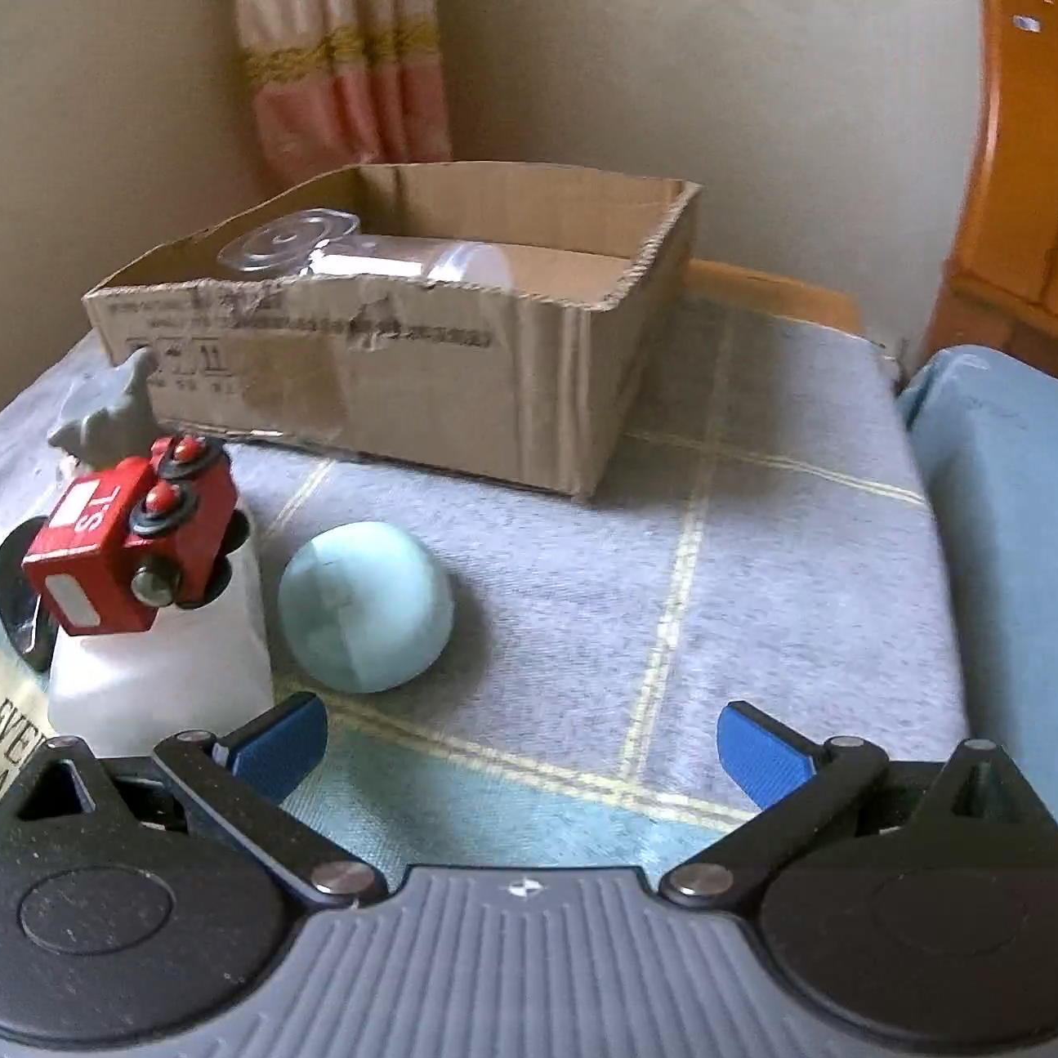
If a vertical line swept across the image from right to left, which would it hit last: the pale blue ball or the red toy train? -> The red toy train.
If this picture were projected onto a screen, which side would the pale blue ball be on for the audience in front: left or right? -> Left.
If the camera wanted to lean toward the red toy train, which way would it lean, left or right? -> Left.
